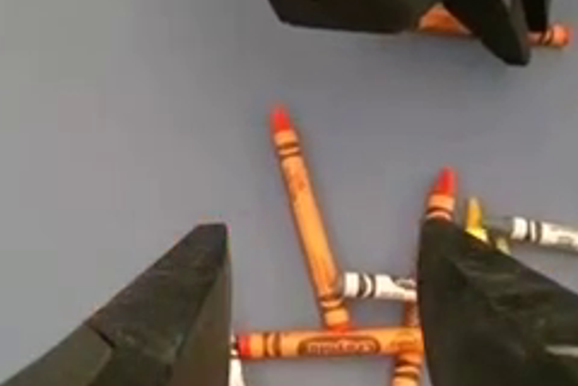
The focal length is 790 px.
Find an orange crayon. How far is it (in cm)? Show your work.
Location: (285, 138)
Opposite edges: (277, 106), (338, 330)
Size in pixels = sqrt((338 - 277)**2 + (330 - 106)**2) = 232 px
True size ~ 9.0 cm
Depth = focal length * true size / size in pixels = 790 * 9.0 / 232 = 30.6 cm
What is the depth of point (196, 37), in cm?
33.3
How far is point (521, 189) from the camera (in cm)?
32.0
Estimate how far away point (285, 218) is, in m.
0.305
